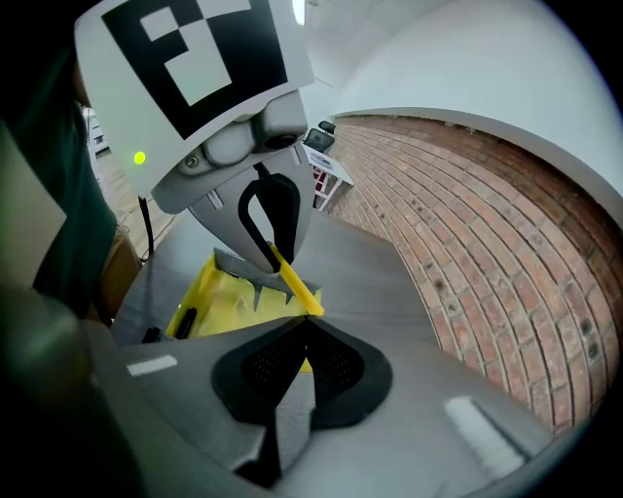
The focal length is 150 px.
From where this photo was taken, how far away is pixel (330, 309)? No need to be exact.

around 30 cm

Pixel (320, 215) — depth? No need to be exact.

around 54 cm

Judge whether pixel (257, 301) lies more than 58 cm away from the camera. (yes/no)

no

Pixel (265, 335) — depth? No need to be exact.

around 6 cm

